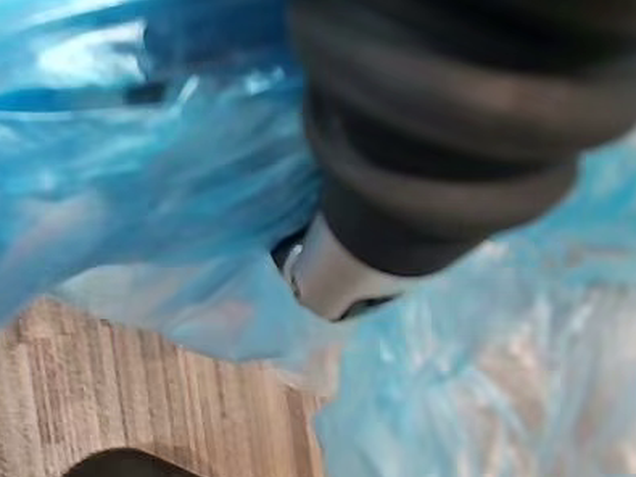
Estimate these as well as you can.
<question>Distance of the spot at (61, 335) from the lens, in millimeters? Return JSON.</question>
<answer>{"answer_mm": 572}</answer>
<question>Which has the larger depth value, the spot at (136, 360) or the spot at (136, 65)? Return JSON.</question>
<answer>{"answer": "spot at (136, 360)"}</answer>
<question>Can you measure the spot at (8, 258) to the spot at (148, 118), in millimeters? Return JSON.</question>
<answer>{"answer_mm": 44}</answer>
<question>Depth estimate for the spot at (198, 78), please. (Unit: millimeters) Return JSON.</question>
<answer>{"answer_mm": 79}</answer>
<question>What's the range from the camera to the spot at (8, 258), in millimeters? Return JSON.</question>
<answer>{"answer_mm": 93}</answer>
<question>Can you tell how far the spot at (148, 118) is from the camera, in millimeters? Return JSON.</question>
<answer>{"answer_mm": 80}</answer>
